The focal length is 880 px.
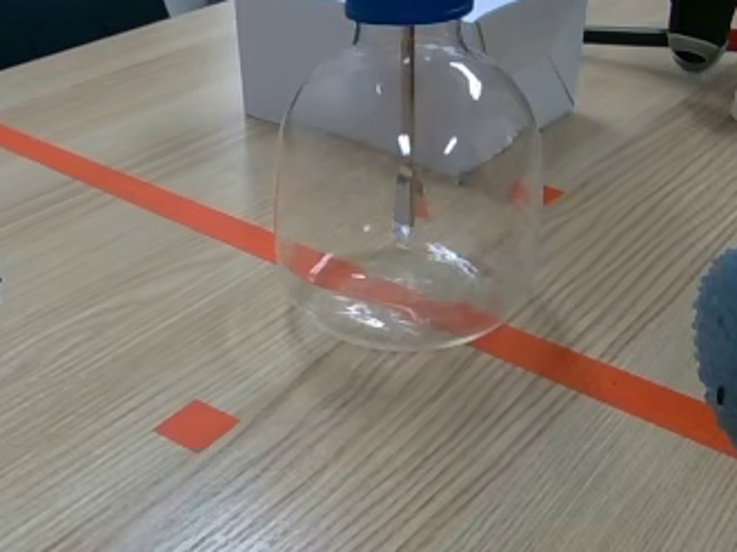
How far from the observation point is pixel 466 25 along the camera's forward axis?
0.402 metres

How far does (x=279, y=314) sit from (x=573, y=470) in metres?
0.123

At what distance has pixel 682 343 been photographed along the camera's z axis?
1.045 ft

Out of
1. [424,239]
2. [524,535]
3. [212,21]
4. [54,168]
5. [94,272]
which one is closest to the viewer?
[524,535]

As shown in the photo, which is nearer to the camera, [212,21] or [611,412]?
[611,412]

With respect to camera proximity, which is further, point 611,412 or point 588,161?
point 588,161

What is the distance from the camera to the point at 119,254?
370 mm

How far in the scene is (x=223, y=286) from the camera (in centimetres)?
34.9

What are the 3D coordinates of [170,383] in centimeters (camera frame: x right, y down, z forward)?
(-6.8, 3.7, 29.4)

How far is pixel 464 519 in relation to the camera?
245mm

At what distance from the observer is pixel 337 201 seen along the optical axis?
0.880ft

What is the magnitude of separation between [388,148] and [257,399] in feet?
0.307

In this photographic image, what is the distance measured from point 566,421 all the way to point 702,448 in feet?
0.128

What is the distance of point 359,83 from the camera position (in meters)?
0.267

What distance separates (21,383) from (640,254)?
9.76 inches

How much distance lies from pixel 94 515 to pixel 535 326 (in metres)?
0.170

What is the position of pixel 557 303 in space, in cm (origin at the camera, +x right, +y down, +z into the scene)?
(7.0, 1.1, 34.0)

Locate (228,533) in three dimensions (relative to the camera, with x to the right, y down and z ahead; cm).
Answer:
(-3.9, 7.1, 23.7)

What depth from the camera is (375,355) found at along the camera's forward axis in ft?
1.022

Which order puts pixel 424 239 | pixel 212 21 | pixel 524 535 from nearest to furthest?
1. pixel 524 535
2. pixel 424 239
3. pixel 212 21

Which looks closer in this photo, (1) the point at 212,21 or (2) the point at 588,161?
(2) the point at 588,161

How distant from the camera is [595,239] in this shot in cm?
38.4

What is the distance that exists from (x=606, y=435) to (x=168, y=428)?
13.6cm
